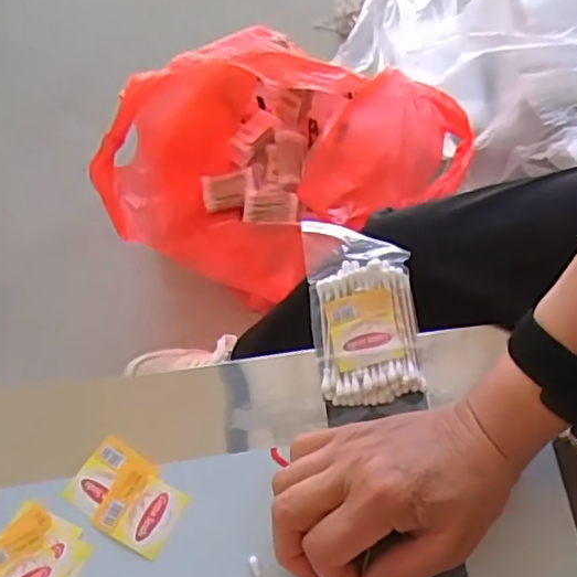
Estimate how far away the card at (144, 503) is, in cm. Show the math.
Edges: (154, 466), (112, 539)
Real size ~ 4.7 cm
Size in the image = sqrt((154 - 112)**2 + (539 - 466)**2) = 84 px
Focal length ~ 670 px
Distance from the camera = focal length * real size / size in the image = 670 * 4.7 / 84 = 37.5 cm
